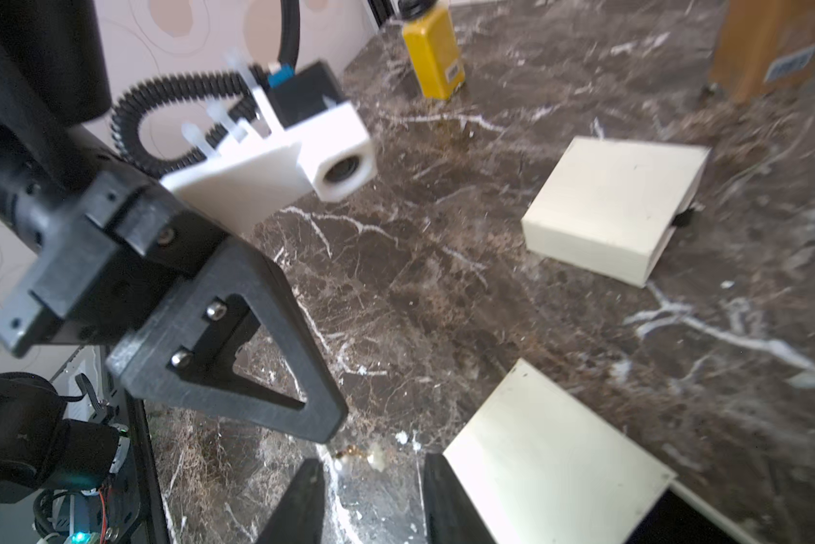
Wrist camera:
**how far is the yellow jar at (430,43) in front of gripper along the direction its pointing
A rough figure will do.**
About 0.37 m.

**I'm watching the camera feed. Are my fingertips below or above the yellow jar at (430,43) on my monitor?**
The fingertips appear below the yellow jar at (430,43) in the picture.

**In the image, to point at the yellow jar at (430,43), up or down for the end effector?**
Go up to aim at the yellow jar at (430,43).

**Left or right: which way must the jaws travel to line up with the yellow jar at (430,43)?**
Going by the photo, right.

